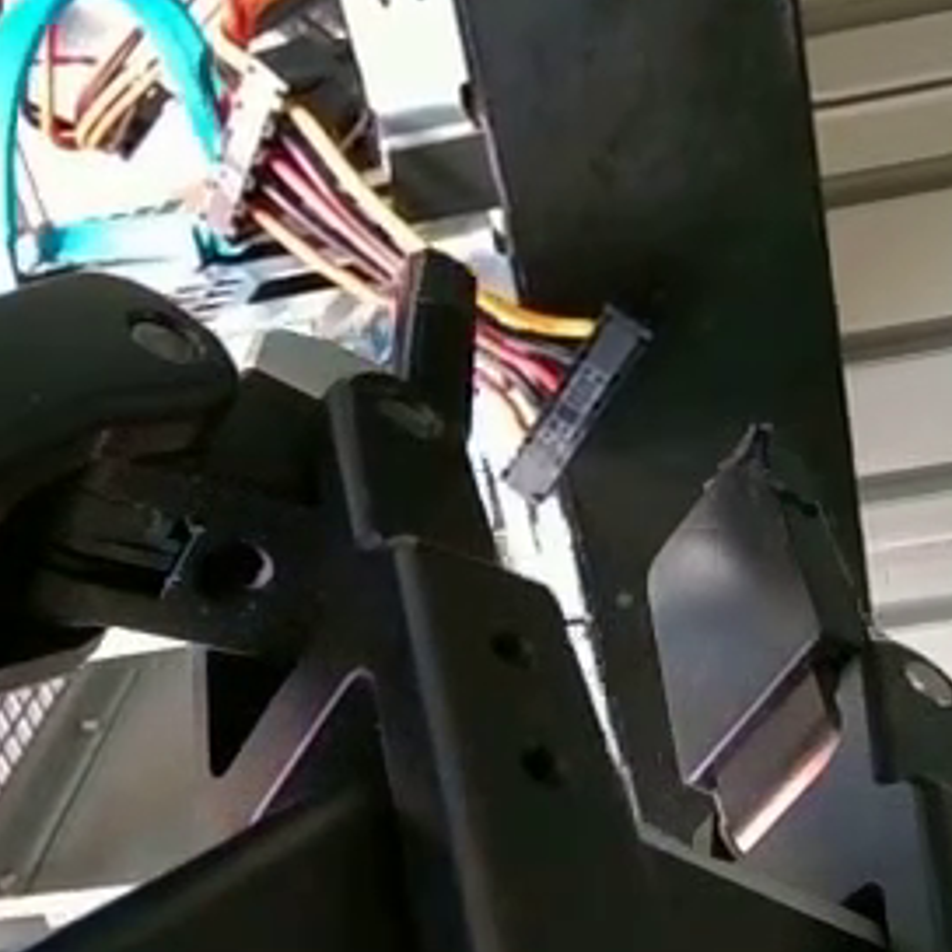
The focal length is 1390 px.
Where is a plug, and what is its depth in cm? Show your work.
Position in the image: (561, 407)
Endpoints: (519, 496), (632, 319)
Size in pixels = √((632 - 519)² + (496 - 319)²) = 210 px
True size ≈ 2.4 cm
Distance from the camera = focal length · true size / size in pixels = 1390 · 2.4 / 210 = 15.9 cm
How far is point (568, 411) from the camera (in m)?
0.15
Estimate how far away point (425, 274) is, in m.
0.14
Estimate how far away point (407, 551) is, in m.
0.10
